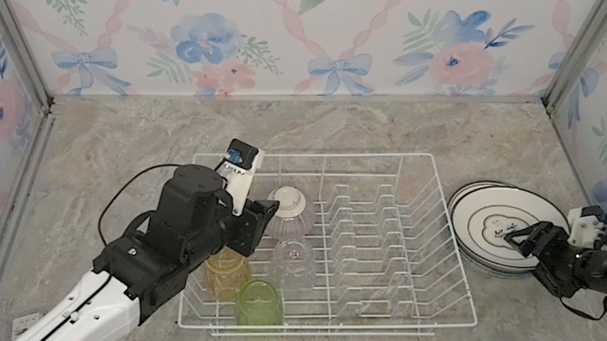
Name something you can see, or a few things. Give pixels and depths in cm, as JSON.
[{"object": "clear glass cup", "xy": [293, 260], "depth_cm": 85.4}]
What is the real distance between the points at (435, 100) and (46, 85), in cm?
90.8
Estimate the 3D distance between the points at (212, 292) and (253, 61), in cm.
53.5
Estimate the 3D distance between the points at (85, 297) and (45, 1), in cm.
75.6
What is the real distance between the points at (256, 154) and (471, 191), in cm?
53.8
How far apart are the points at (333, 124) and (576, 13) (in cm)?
54.2
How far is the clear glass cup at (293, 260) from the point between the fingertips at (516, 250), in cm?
39.6
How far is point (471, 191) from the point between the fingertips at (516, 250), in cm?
14.6
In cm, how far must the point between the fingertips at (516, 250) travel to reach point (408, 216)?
19.5
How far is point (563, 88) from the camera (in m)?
1.21
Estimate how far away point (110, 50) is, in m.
1.17
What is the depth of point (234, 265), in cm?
84.6
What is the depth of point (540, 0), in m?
1.06
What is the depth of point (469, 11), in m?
1.09
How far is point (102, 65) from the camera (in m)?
1.20
